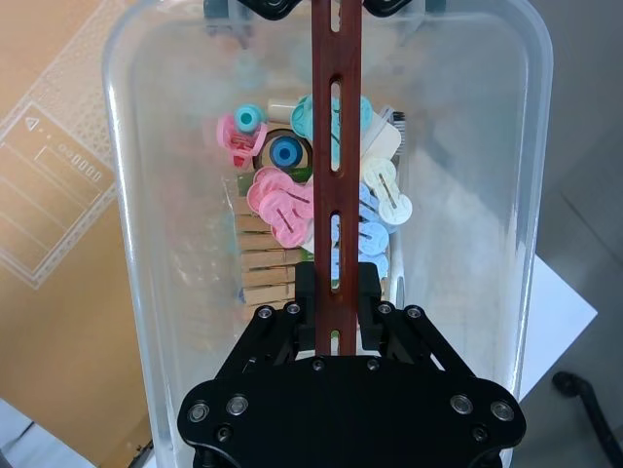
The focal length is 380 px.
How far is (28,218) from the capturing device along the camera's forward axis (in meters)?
0.45

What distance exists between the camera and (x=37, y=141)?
43.8 centimetres

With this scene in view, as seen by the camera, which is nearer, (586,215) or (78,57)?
(78,57)

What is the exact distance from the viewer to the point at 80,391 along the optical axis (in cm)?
46.9

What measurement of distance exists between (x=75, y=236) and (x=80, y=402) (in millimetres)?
207

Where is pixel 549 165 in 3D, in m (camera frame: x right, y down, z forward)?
(0.636, -0.184, 1.004)

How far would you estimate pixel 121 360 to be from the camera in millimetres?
471

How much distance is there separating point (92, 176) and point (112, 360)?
22.5 cm

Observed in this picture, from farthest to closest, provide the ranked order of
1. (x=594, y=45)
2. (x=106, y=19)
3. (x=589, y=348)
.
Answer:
(x=589, y=348)
(x=594, y=45)
(x=106, y=19)

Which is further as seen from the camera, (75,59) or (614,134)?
(614,134)

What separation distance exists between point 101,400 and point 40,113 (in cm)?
35.1

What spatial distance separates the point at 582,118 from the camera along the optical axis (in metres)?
0.97

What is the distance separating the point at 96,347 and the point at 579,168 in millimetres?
1159

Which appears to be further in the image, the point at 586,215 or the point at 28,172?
the point at 586,215

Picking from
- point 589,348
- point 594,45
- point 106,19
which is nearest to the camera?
point 106,19

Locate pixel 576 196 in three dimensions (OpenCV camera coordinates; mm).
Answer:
(720, -104, 1020)

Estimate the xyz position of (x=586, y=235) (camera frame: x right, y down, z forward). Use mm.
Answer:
(764, 2, 1044)

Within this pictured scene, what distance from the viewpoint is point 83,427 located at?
0.47m

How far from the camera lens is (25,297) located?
45.5 centimetres

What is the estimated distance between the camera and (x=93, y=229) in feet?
1.49

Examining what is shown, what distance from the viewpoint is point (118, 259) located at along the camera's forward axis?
458 mm

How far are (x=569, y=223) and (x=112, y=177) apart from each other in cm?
111.6

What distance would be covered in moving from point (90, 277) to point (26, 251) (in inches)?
3.09
